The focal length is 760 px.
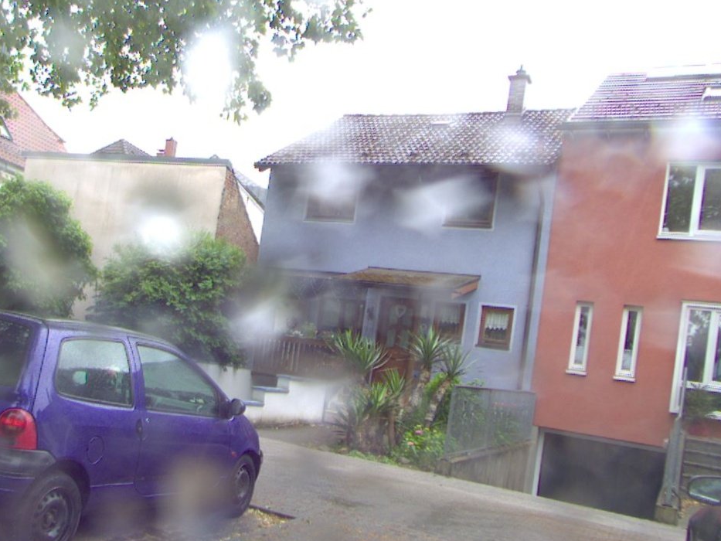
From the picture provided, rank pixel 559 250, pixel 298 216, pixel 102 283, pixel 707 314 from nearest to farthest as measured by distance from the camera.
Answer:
pixel 707 314
pixel 559 250
pixel 298 216
pixel 102 283

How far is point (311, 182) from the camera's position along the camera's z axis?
19.5 m

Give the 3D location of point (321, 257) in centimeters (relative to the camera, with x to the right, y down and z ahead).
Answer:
(-99, -30, 1896)

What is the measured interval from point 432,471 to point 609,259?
7.41 metres

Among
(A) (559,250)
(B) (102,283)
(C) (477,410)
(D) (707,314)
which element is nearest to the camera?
(C) (477,410)

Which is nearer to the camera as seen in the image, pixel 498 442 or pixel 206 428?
pixel 206 428

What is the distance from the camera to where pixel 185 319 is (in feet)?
56.6

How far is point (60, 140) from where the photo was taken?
34442mm

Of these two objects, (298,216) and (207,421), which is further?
(298,216)

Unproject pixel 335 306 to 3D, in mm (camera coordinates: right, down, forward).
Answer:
(-698, 921, 20420)

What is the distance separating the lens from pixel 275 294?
20.0m

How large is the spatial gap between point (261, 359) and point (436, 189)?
581 cm

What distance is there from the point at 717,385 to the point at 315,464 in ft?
30.1

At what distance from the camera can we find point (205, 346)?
17.0 metres

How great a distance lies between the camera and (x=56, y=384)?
4264 mm

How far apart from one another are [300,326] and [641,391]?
8.33 m

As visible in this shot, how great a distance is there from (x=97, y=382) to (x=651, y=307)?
529 inches

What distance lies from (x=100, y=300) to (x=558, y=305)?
41.4 feet

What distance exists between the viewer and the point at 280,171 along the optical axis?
19.7 metres

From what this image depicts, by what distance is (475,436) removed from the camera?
1200 cm

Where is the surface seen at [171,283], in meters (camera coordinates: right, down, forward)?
(-4.49, 0.27, 17.69)

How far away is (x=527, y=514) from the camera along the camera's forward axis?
28.3 ft

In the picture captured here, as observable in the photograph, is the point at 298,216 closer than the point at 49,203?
No
